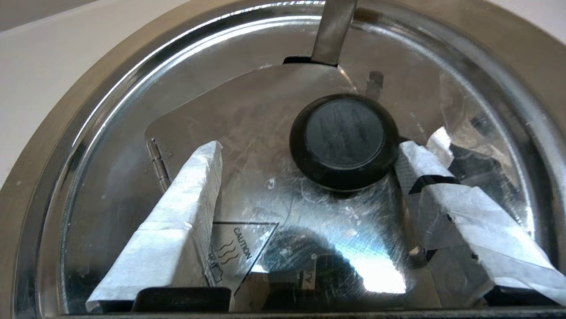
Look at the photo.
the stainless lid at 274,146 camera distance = 0.138 m
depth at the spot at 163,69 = 0.169 m
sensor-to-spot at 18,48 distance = 0.210 m
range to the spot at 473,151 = 0.126 m
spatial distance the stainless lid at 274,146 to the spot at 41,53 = 0.195 m
